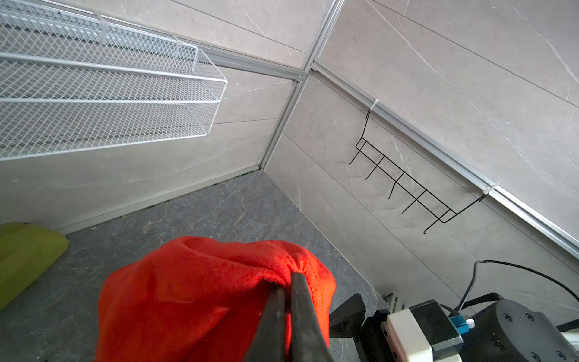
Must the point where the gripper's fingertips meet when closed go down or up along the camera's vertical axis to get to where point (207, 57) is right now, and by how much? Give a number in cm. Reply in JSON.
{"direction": "up", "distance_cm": 26.0}

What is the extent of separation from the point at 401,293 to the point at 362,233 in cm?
24.2

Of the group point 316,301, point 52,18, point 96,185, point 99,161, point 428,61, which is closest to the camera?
point 316,301

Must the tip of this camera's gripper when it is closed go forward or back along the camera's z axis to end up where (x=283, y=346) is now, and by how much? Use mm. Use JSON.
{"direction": "back", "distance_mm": 36}

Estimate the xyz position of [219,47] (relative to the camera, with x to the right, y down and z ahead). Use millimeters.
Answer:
(-161, -271, 470)

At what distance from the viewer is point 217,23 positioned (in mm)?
435

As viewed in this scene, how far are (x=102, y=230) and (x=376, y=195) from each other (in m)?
0.79

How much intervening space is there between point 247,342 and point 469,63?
2.325 ft

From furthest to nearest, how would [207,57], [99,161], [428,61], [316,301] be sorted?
[428,61], [99,161], [207,57], [316,301]

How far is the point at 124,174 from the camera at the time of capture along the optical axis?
49.9 cm

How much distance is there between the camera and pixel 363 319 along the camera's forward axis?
258 mm

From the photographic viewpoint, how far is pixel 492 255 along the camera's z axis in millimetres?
568

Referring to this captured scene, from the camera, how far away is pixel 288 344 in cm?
6.7

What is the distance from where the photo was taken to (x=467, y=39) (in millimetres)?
499

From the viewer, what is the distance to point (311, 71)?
0.75 metres

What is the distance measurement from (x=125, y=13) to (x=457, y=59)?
28.38 inches

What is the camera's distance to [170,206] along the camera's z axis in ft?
1.98

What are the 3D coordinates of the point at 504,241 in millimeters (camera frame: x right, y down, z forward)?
(580, 175, 546)

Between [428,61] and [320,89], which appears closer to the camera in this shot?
[428,61]

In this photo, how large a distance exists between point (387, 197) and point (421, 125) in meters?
0.24

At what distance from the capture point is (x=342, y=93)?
70.3 cm

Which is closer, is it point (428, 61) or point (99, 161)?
point (99, 161)

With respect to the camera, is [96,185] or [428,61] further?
[428,61]

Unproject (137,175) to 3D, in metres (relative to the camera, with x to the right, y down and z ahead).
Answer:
(-0.395, 0.007, 0.525)

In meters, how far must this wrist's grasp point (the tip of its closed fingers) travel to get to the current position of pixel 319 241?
0.72

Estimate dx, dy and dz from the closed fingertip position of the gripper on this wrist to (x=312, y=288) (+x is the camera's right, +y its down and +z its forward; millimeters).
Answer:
(11, -2, -2)

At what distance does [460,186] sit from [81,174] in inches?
36.78
